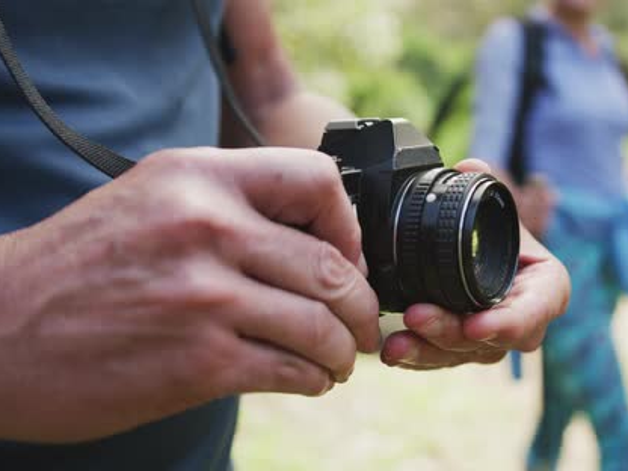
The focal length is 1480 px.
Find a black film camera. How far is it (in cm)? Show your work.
Location: (424, 219)
Opposite edges: (338, 121), (497, 302)
Span in pixels = √((497 - 338)² + (302 - 121)²) = 241 px
Actual span ≈ 10.8 cm
Distance = focal length × actual span / span in pixels = 1480 × 10.8 / 241 = 66.3 cm
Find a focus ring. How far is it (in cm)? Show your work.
Location: (452, 237)
Opposite edges: (449, 302), (456, 175)
Span in pixels = √((456 - 449)² + (302 - 175)²) = 127 px
Actual span ≈ 5.5 cm
Distance = focal length × actual span / span in pixels = 1480 × 5.5 / 127 = 64.1 cm
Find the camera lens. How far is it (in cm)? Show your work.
Location: (456, 240)
Opposite edges: (446, 169), (467, 311)
Span in pixels = √((467 - 446)² + (311 - 169)²) = 144 px
Actual span ≈ 6.3 cm
Distance = focal length × actual span / span in pixels = 1480 × 6.3 / 144 = 64.8 cm
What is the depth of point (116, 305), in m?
0.512
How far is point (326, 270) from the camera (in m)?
0.553
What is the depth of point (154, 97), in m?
0.694
